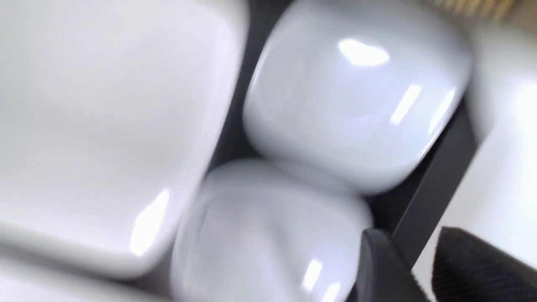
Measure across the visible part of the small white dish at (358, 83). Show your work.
Actual size ≈ 13.2 cm
Opposite edges: (264, 49), (448, 121)
Apparent size = sqrt((448 - 264)^2 + (121 - 49)^2) = 198 px
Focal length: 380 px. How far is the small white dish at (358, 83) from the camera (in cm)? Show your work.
Distance from the camera = focal length * actual size / apparent size = 380 * 13.2 / 198 = 25.3 cm
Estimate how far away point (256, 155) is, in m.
0.272
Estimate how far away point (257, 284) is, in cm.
26.8
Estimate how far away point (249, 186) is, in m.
0.260
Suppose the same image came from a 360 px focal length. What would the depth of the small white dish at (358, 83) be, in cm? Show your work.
Distance from the camera = focal length * actual size / apparent size = 360 * 13.2 / 198 = 24.0 cm
